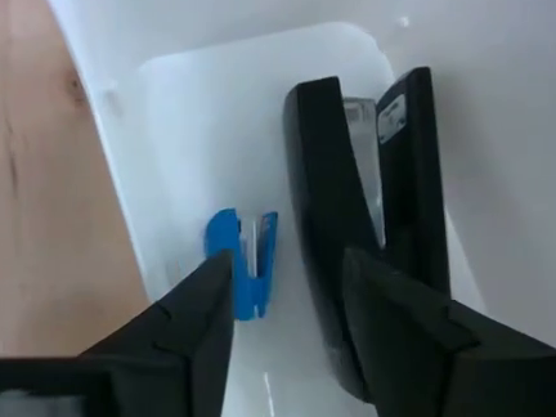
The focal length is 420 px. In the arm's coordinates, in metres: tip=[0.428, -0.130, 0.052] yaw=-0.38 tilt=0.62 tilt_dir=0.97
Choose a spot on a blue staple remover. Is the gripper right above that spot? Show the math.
Blue staple remover: at (247, 236)
Where the gripper would land: (269, 282)
Gap right in the image ~ -0.009 m
Gap up in the image ~ 0.016 m
Image right, in the arm's axes = (cos(yaw), sin(yaw)) = (cos(-0.38), sin(-0.38)) = (0.929, -0.371)
Image up, in the arm's axes = (-sin(yaw), cos(yaw)) = (0.371, 0.929)
Move = gap right * image right + gap up * image up = -0.009 * (0.929, -0.371) + 0.016 * (0.371, 0.929) = (-0.002, 0.018) m
Target = tip + move = (0.428, -0.130) + (-0.002, 0.018) = (0.426, -0.112) m
Length of the move = sqrt((-0.002)**2 + 0.018**2) = 0.018 m
Lined up (within 0.02 m)? 0.018 < 0.02, so yes
